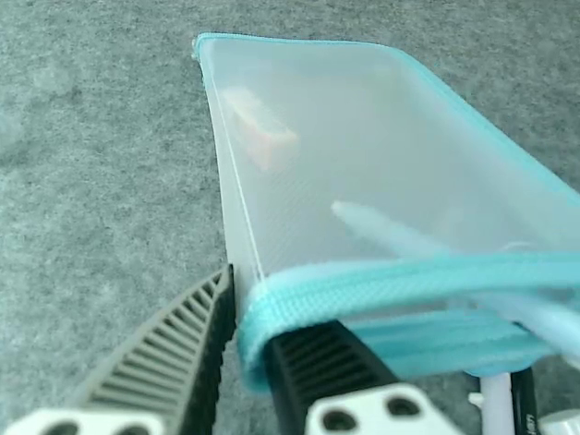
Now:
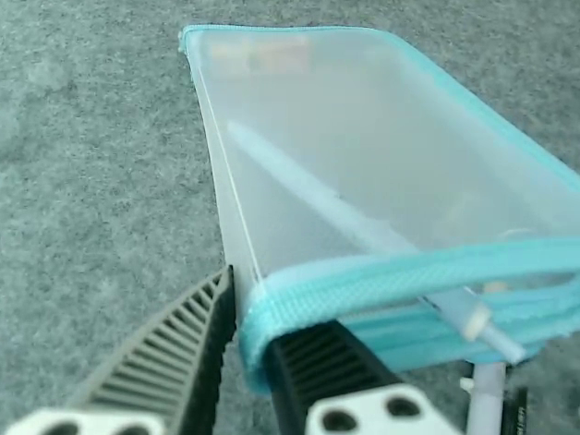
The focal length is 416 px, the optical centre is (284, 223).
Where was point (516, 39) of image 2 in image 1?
[514, 53]
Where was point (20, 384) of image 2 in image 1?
[20, 386]
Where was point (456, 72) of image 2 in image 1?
[455, 85]
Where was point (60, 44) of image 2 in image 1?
[65, 50]
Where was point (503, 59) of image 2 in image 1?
[501, 73]
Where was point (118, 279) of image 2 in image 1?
[119, 284]
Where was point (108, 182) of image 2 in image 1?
[111, 187]
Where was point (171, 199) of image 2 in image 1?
[172, 205]
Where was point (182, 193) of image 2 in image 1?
[183, 199]
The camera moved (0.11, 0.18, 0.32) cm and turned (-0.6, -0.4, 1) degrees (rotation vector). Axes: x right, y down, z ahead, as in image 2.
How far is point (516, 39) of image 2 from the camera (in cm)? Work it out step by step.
Same point in image 1: (514, 53)
Lens distortion: small
With the camera's turn undone = (514, 53) rotated by (0.6, 0.4, -1) degrees = (516, 43)
Disparity in y = 43 - 39 = 4 px, too small to triangulate
Depth ≈ 28.4 cm
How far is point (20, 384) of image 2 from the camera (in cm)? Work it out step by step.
Same point in image 1: (20, 386)
Lens distortion: small
With the camera's turn undone = (20, 386) rotated by (0.6, 0.4, -1) degrees = (28, 385)
Disparity in x = 28 - 20 = 8 px, too small to triangulate
Depth ≈ 17.0 cm
